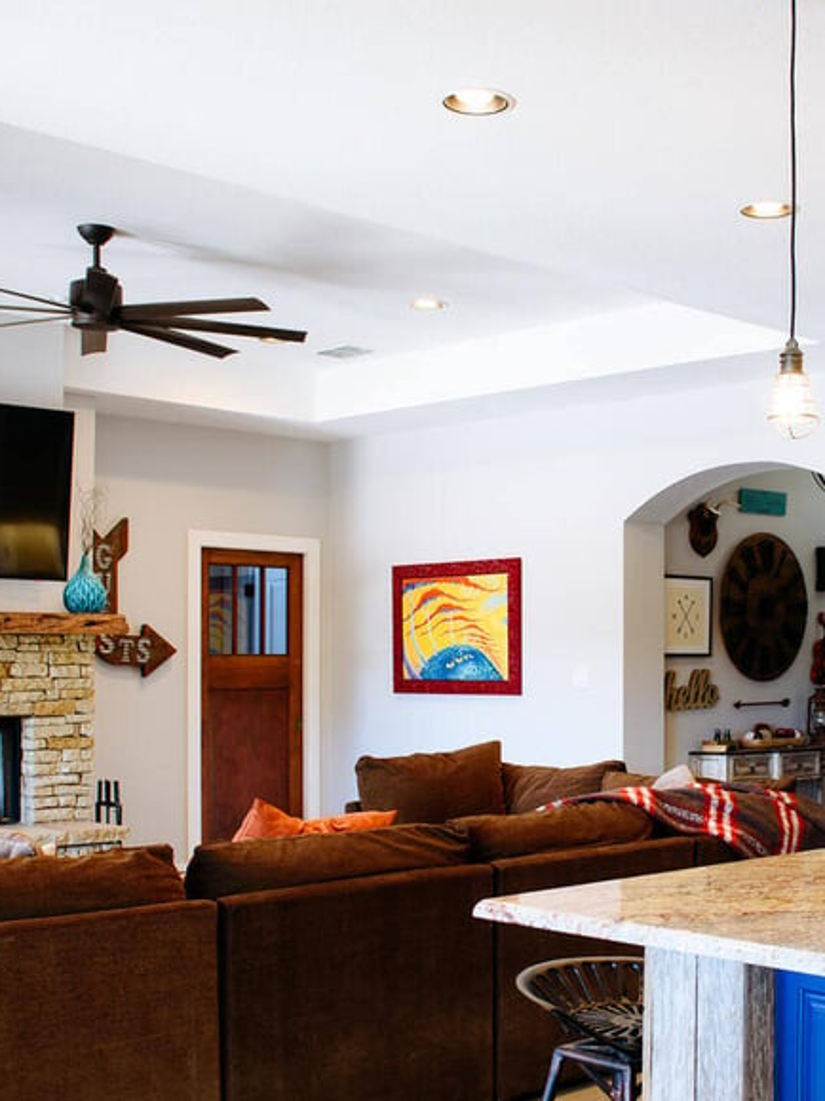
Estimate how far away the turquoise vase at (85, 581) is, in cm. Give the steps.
Edge pixels: (90, 548), (90, 615)
Real size ≈ 32.8 cm
Size in pixels = 615 - 548 = 67 px
Focal length ≈ 1500 px
Distance from the camera = focal length · real size / size in pixels = 1500 · 32.8 / 67 = 734.3 cm
